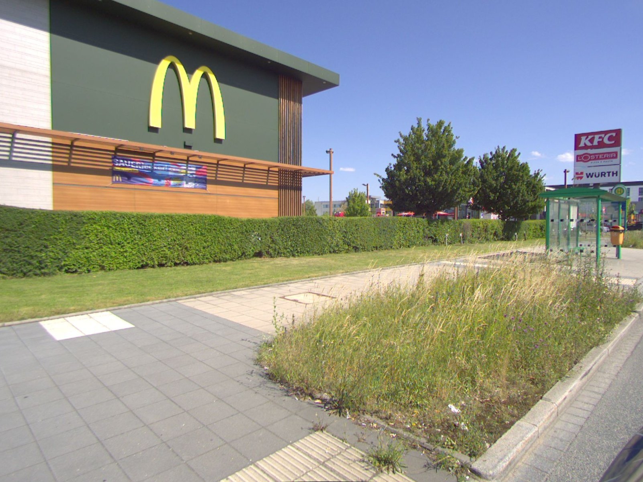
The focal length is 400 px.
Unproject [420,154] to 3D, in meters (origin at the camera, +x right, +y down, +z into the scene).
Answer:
(5.14, -4.35, 20.55)

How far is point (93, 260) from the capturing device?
32.0ft

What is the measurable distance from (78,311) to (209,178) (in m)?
12.9

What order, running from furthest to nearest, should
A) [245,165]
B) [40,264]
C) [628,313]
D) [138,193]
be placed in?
[245,165] > [138,193] > [40,264] > [628,313]

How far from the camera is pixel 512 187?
1057 inches

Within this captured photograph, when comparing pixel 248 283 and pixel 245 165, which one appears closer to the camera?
pixel 248 283

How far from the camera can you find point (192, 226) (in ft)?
37.1

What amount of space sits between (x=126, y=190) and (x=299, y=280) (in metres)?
10.2

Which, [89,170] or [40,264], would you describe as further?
[89,170]

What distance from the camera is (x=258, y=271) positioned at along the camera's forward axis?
10271 millimetres

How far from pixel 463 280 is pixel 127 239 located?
8095 mm

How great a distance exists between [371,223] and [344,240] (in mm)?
1711

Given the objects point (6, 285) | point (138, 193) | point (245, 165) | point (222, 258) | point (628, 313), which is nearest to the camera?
point (628, 313)

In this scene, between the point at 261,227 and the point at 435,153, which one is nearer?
the point at 261,227

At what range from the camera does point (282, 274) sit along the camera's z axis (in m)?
9.76

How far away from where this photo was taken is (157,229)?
10633mm

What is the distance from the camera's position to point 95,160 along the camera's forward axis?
1501 cm

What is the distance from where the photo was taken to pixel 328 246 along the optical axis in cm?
1512

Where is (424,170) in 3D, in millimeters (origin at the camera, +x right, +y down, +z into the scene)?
(5507, -3627, 21069)

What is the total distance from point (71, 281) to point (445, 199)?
54.4 feet

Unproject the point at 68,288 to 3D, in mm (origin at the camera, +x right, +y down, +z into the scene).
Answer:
(-4844, 868, 7742)

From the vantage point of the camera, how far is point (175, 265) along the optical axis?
11.2 m

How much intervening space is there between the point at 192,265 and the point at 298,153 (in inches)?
472
